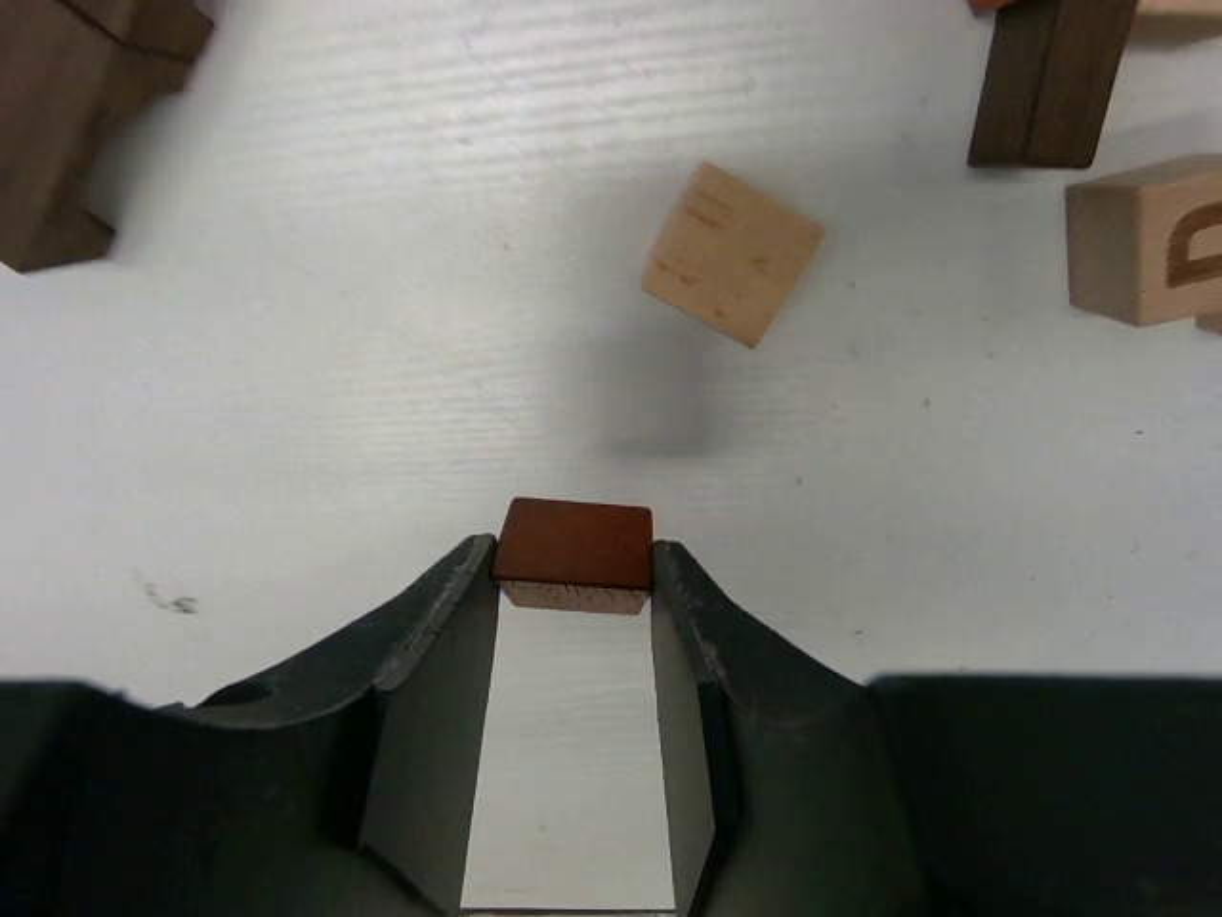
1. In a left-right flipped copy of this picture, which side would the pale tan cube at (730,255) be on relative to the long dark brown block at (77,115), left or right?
left
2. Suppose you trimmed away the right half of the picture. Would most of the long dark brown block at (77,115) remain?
yes
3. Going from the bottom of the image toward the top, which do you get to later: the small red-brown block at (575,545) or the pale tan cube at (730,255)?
the pale tan cube
